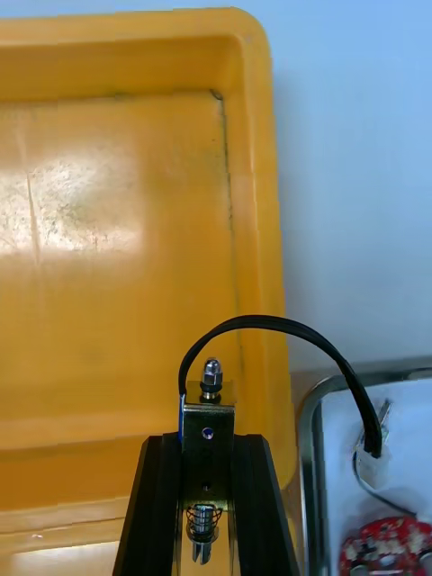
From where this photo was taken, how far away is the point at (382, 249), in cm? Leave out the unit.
28.8
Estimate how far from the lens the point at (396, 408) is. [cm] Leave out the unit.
30.1
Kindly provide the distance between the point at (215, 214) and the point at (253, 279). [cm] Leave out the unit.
7.4
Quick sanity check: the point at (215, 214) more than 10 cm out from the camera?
yes
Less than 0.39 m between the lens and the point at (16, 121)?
yes
